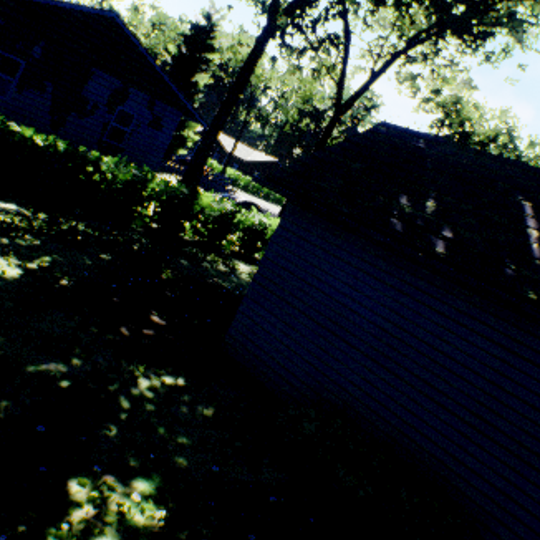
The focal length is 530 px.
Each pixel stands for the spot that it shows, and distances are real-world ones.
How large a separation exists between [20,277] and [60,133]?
12.9m

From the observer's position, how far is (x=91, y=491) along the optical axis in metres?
5.48

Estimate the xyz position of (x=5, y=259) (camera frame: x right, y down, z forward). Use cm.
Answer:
(-488, -26, 1000)

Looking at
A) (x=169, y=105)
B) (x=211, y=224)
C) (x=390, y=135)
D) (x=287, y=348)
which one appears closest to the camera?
(x=287, y=348)

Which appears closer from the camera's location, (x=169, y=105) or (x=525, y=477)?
(x=525, y=477)

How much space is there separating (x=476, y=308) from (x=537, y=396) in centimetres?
135

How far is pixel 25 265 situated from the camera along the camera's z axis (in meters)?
10.2

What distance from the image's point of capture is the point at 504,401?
24.1ft

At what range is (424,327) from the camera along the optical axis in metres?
8.16

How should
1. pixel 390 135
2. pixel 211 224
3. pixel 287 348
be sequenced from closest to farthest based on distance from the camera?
pixel 287 348
pixel 390 135
pixel 211 224

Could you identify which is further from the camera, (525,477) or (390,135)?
(390,135)

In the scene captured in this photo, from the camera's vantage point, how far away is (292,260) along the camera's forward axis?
992cm

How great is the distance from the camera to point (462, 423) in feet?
25.1

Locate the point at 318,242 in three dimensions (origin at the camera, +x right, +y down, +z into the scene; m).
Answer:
(0.89, -0.54, 9.60)

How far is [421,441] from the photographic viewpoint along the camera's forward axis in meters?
7.98

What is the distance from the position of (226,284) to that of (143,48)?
11.0m

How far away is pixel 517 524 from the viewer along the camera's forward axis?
7082 mm

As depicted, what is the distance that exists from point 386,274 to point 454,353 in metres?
1.62

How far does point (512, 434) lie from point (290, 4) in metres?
23.1

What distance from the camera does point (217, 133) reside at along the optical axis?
2558 cm

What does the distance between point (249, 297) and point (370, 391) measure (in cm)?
304

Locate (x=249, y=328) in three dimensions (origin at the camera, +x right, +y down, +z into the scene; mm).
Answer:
(-382, 1056, 10315)
